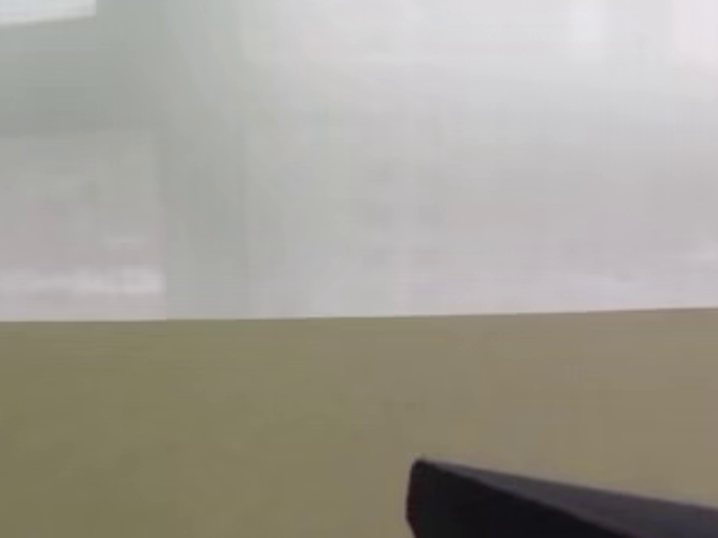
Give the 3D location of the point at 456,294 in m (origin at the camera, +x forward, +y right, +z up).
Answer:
(0.719, 0.094, -0.023)

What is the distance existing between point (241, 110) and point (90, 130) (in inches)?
5.29

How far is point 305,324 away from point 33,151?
320mm

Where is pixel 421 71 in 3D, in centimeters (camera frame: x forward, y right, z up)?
(65.1, 5.9, 17.3)

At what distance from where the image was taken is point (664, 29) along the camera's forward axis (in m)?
0.665

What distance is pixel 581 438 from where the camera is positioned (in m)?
0.366

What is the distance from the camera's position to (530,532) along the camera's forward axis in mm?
81

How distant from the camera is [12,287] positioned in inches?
25.79

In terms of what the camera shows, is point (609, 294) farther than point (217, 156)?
Yes

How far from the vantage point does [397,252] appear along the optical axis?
0.699 m

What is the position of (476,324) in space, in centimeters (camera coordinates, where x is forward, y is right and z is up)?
(49.5, 7.8, -3.6)

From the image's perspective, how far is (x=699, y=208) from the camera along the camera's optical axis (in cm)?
72.6

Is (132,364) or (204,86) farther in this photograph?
(204,86)

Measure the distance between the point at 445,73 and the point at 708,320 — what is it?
30.7 centimetres

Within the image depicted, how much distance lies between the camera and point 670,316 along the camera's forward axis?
0.530 meters

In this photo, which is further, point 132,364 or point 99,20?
point 99,20

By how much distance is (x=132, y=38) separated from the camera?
60.6 cm

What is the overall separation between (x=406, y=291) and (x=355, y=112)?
6.84 inches

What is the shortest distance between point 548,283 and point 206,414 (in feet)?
1.472

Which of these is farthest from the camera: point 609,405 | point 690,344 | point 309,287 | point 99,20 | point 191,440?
point 309,287

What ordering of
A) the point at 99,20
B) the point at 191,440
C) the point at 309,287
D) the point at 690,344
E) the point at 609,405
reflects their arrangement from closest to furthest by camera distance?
1. the point at 191,440
2. the point at 609,405
3. the point at 690,344
4. the point at 99,20
5. the point at 309,287

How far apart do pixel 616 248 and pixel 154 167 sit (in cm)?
45.0

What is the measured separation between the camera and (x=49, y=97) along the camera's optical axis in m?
0.609
